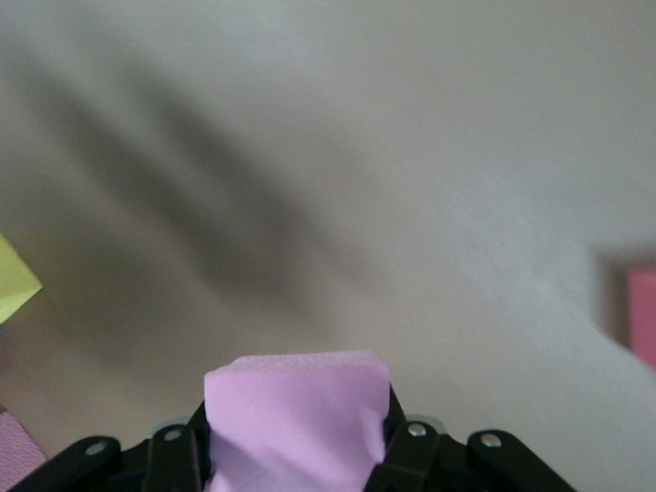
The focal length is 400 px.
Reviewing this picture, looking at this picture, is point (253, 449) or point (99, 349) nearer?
point (253, 449)

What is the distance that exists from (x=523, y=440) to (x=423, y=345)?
0.105m

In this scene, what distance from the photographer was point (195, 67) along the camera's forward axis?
29.8 cm

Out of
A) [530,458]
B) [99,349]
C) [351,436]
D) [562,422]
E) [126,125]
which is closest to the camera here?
[530,458]

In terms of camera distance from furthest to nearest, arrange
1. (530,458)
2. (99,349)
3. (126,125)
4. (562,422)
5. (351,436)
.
(99,349) → (126,125) → (562,422) → (351,436) → (530,458)

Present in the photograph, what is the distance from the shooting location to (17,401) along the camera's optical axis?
1.225ft

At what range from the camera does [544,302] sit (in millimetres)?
282

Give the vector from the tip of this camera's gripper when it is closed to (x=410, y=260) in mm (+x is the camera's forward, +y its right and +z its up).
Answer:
(130, 70, 50)

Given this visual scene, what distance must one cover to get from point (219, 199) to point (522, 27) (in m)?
0.244

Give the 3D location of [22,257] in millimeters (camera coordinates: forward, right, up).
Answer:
(349, -274, -9)

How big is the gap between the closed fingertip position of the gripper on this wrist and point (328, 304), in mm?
146

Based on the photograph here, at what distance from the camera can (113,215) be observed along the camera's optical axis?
0.328 metres

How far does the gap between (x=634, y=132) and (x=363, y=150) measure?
7.00 inches

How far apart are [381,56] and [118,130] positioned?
214mm

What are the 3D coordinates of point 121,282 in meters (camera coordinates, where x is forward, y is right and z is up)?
(0.336, -0.178, -0.030)

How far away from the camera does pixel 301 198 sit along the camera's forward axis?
0.983ft

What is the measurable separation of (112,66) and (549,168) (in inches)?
13.21

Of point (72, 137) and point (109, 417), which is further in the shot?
point (109, 417)

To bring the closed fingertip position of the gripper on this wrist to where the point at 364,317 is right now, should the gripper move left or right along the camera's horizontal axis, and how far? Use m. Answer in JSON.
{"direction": "right", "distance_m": 0.037}

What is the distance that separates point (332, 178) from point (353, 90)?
64 mm

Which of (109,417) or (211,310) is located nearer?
(211,310)

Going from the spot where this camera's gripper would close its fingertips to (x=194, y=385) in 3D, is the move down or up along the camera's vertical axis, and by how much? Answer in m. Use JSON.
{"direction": "down", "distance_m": 0.059}

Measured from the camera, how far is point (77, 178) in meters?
0.329

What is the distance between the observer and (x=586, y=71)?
25.6cm

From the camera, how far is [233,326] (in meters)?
0.325

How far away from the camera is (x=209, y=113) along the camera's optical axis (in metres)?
0.302

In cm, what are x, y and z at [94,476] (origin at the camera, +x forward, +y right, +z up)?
(9.8, -5.9, -5.7)
